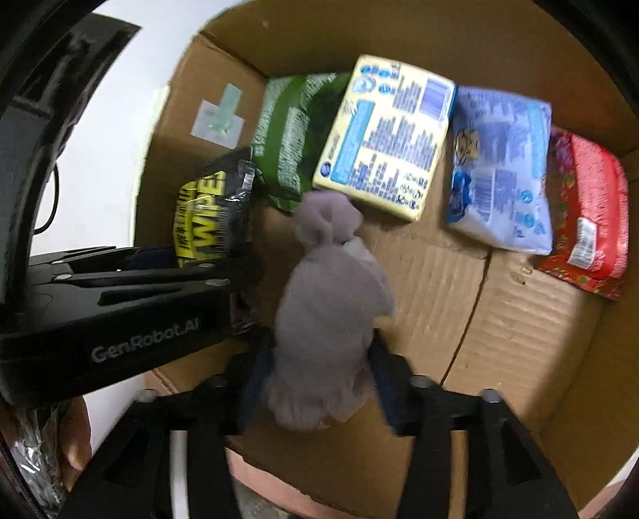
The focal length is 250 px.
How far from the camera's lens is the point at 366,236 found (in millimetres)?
156

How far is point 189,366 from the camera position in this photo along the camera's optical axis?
0.16m

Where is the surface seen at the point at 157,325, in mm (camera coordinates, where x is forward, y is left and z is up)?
(64, 51, -17)

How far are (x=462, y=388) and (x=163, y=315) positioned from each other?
0.599 ft

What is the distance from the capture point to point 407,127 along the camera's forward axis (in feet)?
0.31

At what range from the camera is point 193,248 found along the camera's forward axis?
0.399ft

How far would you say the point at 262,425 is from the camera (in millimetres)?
131

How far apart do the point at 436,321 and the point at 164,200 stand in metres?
0.19

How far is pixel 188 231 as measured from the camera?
0.393ft

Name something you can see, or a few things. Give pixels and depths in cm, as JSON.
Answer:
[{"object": "open brown cardboard box", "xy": [519, 339], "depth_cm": 11.9}]

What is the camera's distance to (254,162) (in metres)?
0.13

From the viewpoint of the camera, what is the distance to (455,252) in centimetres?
13.5

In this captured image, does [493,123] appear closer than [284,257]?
Yes

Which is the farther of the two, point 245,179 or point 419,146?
point 245,179

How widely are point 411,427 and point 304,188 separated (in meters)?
0.12

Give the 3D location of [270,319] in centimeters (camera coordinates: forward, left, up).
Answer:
(17.2, 3.5, -3.5)

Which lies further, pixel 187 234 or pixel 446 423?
pixel 187 234

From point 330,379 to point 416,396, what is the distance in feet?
0.15
